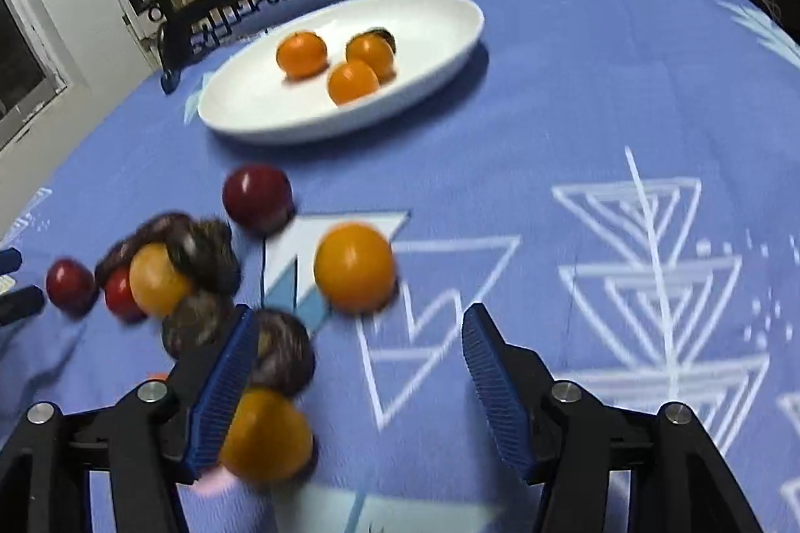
From the look of it, the dark fruit near (257, 194) is 8.6 in from the camera.
Straight-line distance, the white oval plate near (250, 101) to the orange near (353, 257): 9.9 in.
The real width of the dark fruit near (257, 194) is roughly 1.5 in.
